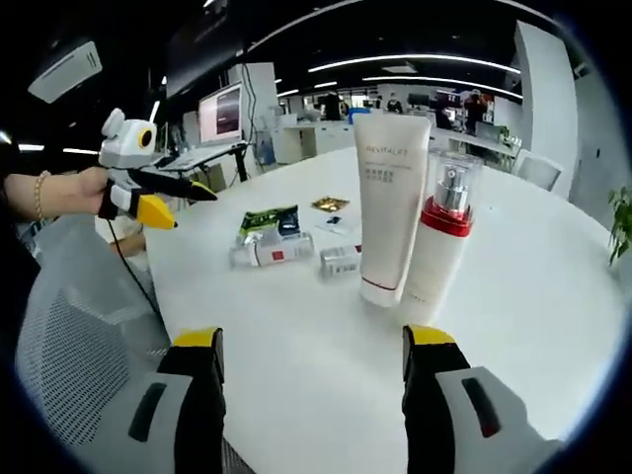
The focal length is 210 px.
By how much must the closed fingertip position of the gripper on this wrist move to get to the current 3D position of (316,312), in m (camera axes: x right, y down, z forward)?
(-0.008, 0.028, 0.095)

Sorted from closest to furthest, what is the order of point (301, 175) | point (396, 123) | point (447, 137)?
point (396, 123) < point (301, 175) < point (447, 137)

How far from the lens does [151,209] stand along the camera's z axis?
114 mm

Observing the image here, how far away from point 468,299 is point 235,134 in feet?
2.682

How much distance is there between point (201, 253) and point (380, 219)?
12.60 inches

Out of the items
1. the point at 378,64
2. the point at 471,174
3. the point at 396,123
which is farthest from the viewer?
the point at 378,64

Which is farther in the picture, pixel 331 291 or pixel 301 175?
pixel 301 175

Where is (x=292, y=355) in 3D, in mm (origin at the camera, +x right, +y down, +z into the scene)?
(-20, 115, 179)

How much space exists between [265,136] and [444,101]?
13.843 feet

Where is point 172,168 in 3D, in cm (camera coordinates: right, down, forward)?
(-49.8, -24.6, 58.8)

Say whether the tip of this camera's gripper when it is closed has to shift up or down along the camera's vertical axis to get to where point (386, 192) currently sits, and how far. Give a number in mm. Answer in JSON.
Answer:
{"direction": "up", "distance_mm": 90}

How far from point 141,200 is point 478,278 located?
0.375 m

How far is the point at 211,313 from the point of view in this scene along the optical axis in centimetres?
23.0

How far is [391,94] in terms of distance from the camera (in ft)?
13.618

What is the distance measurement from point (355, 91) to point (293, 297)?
574.6 centimetres

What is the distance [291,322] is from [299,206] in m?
0.292

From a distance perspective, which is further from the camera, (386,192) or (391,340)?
(391,340)

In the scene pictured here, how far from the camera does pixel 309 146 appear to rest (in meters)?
3.630

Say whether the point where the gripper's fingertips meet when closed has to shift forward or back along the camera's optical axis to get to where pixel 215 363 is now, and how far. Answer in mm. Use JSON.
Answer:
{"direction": "back", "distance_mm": 52}

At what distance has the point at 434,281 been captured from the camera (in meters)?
0.137

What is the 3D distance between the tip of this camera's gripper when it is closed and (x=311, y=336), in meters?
0.084

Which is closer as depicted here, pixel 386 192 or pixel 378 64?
pixel 386 192

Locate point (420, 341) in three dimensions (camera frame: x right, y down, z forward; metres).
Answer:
(0.049, 0.048, 0.079)

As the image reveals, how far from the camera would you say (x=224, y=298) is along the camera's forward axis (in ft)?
0.823

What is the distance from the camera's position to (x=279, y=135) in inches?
137.40

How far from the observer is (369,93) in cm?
431.0

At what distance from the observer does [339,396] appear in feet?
0.459
